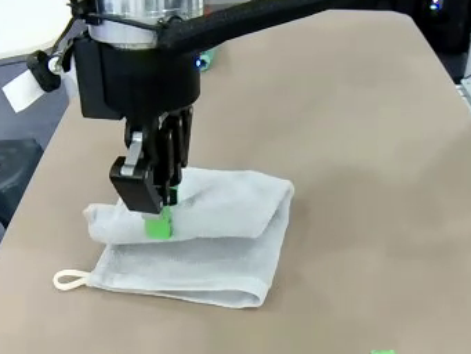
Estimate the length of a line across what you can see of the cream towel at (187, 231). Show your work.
True span ~ 20.2 cm
Endpoints: (86, 217), (282, 245)
Span in the image = sqrt((282 - 86)**2 + (245 - 217)**2) = 198 px
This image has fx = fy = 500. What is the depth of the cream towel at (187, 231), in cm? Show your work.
Depth = focal length * true span / span in the image = 500 * 20.2 / 198 = 51.0 cm
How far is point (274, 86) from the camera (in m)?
0.720
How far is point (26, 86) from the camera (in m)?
0.363
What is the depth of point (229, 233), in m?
0.514
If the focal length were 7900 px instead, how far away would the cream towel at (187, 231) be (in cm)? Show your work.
Depth = focal length * true span / span in the image = 7900 * 20.2 / 198 = 806.0 cm
